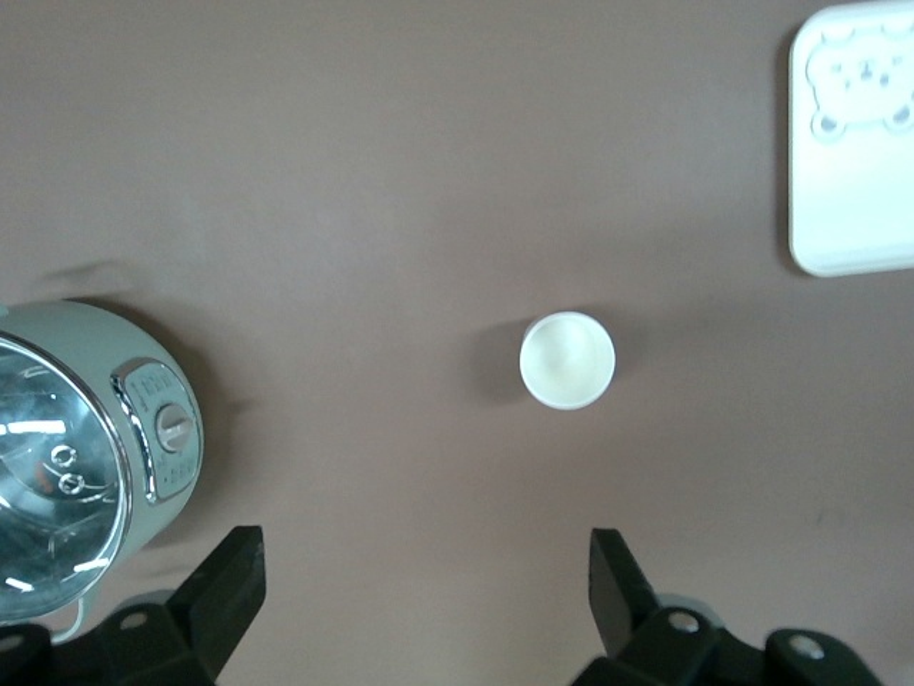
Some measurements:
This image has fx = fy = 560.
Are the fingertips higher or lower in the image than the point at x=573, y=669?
The fingertips are higher in the image.

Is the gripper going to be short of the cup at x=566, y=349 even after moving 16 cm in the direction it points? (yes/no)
Yes.

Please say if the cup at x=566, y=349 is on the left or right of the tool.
To grasp the cup at x=566, y=349, the jaws have to slide right.

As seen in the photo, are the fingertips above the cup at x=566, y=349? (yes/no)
No.

